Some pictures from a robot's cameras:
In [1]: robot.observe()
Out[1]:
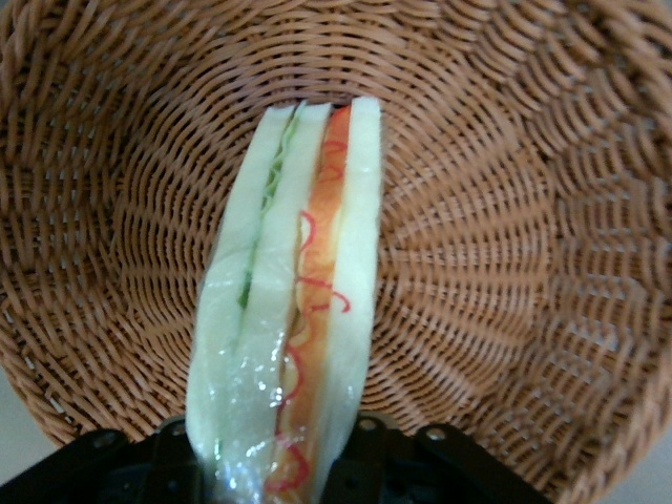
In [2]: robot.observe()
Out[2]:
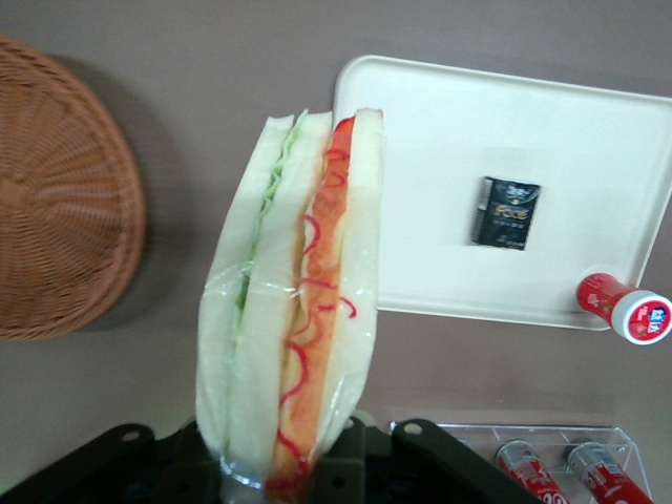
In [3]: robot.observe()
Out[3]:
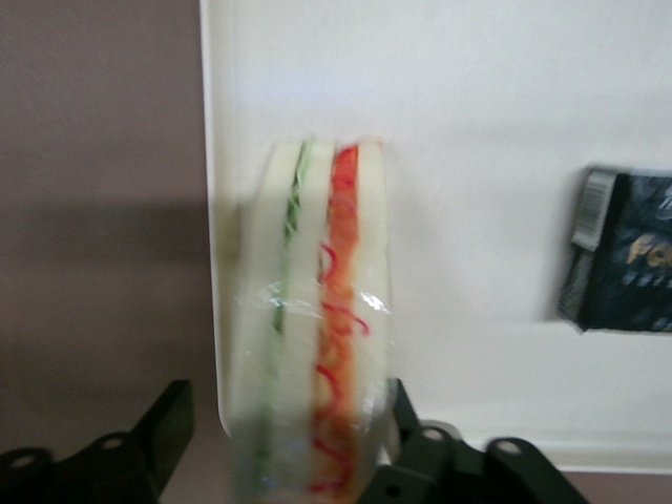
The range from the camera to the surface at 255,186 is 0.20 m.
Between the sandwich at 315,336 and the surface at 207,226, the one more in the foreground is the sandwich at 315,336.
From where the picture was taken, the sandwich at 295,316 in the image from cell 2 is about 0.11 m away.
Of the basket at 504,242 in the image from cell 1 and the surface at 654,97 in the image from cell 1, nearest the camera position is the surface at 654,97 in the image from cell 1.
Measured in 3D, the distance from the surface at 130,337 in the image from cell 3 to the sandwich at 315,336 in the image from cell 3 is 0.14 m.
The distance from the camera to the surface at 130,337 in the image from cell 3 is 0.22 m.
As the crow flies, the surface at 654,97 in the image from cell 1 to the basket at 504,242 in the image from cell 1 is 0.08 m.
